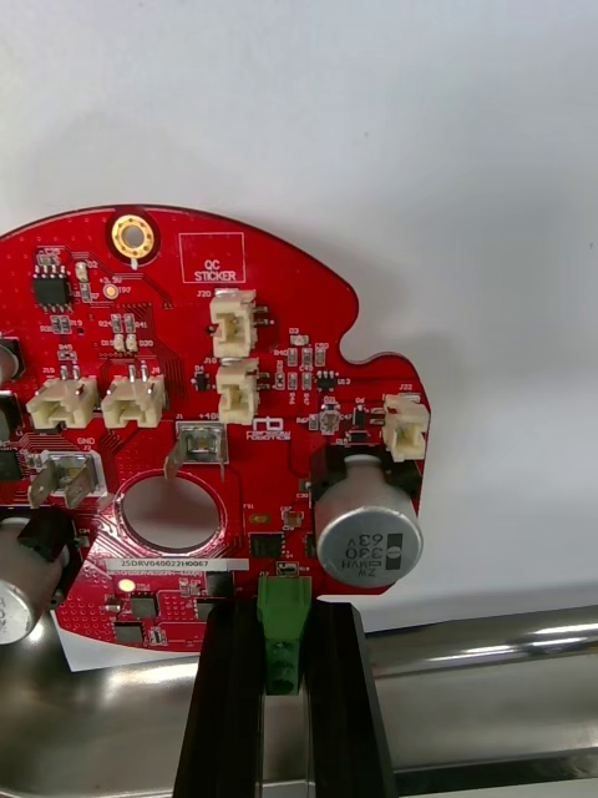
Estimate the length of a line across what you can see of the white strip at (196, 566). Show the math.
Physical size: about 3.0 cm
Endpoints: (105, 566), (248, 566)
Size in pixels = 248 - 105 = 143 px
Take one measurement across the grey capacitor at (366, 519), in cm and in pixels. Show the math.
Physical size: about 2.3 cm
Endpoints: (362, 455), (372, 588)
Size in pixels = sqrt((372 - 362)^2 + (588 - 455)^2) = 133 px
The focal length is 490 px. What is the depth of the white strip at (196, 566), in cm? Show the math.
Depth = focal length * physical size / size in pixels = 490 * 3.0 / 143 = 10.3 cm
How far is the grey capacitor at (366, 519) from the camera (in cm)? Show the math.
Depth = focal length * physical size / size in pixels = 490 * 2.3 / 133 = 8.5 cm
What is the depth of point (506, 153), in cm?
8.5
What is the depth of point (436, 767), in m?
0.113
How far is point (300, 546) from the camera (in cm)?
10.1
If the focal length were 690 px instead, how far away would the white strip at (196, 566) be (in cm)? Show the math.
Depth = focal length * physical size / size in pixels = 690 * 3.0 / 143 = 14.5 cm
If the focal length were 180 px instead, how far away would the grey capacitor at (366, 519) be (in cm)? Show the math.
Depth = focal length * physical size / size in pixels = 180 * 2.3 / 133 = 3.1 cm
